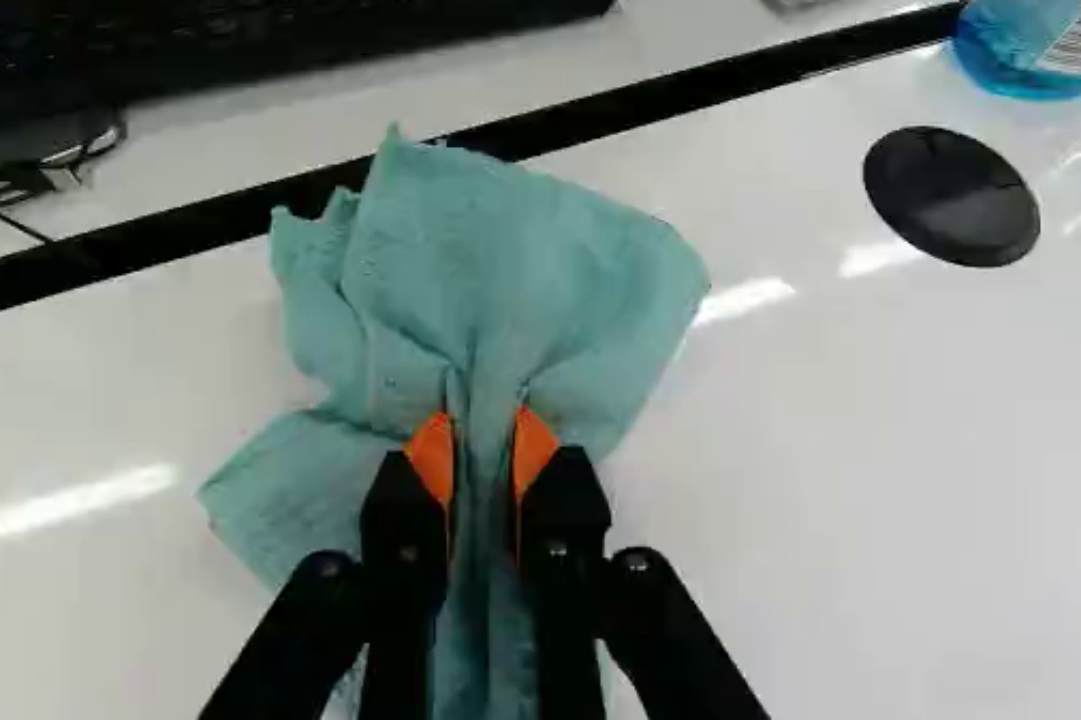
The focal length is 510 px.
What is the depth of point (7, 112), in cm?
24.8
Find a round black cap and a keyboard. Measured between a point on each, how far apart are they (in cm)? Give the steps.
Round black cap: at (953, 199), depth ≈ 26.0 cm
Keyboard: at (208, 9), depth ≈ 26.3 cm
Difference in the image plane ≈ 40.0 cm
Depth difference = 26.3 - 26.0 = 0.3 cm
Straight-line distance = √(difference in the image plane² + depth difference²) = √(40.0² + 0.3²) = 40.0 cm
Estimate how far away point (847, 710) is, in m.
0.178
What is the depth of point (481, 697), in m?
0.145
